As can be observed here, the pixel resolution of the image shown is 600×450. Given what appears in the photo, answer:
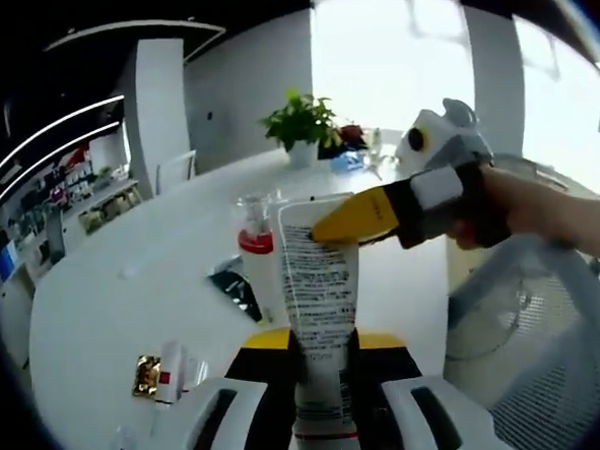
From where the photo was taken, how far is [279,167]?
102.1 centimetres

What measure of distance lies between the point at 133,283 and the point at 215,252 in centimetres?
20.0

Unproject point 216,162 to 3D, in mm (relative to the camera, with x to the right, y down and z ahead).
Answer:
(-1241, -939, 2942)

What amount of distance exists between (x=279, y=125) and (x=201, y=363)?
95.5 centimetres

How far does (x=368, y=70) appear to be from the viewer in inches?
66.51

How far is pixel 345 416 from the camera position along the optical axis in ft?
0.260

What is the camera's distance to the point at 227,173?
3.424ft

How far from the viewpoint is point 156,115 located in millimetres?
1880

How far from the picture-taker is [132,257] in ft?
1.376

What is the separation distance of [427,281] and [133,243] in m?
0.714

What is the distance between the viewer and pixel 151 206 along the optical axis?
75.7 centimetres

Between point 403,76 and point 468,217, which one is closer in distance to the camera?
point 468,217

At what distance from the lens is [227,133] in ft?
8.714

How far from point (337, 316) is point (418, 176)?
0.094 meters

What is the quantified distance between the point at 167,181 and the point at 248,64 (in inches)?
80.78

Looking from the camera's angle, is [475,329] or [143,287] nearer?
[475,329]

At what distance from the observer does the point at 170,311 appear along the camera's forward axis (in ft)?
0.894

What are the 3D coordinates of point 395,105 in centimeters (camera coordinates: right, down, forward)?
(91.9, -120.6, 174.8)

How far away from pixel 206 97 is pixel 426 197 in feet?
10.901

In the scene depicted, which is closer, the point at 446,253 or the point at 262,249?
the point at 262,249

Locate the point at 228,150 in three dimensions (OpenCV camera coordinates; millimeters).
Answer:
(-1000, -1038, 2777)

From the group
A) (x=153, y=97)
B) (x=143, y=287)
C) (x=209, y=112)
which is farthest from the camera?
(x=209, y=112)

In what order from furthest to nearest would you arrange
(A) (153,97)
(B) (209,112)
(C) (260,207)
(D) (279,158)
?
(B) (209,112), (A) (153,97), (D) (279,158), (C) (260,207)
